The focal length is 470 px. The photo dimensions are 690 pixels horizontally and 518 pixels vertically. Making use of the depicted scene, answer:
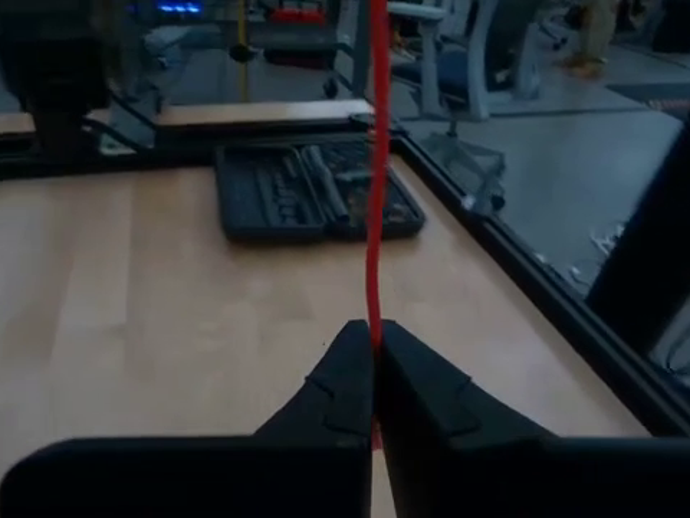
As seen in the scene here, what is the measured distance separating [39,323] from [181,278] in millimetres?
99

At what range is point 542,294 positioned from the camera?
1.191 ft

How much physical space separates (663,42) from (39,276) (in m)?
5.746

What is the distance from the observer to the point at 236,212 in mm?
403

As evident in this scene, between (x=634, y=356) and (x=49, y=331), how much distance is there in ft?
1.265

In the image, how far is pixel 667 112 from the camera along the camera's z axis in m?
3.280

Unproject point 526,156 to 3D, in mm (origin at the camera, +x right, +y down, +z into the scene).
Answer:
(984, -557, 2558)

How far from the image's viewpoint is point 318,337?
0.320 metres

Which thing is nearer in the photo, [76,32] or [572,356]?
[572,356]

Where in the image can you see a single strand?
(371, 320)

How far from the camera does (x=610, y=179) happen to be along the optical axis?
2.413 m

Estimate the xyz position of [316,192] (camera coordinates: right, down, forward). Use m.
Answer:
(-0.027, -0.063, 0.440)

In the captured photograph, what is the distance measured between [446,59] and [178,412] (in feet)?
6.009

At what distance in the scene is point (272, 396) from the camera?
279 millimetres

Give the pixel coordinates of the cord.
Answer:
(378, 158)

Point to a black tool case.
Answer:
(318, 187)

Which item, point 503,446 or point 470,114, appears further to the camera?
point 470,114

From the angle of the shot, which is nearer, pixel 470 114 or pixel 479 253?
pixel 479 253

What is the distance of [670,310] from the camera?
30.87 inches

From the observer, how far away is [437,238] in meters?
0.433
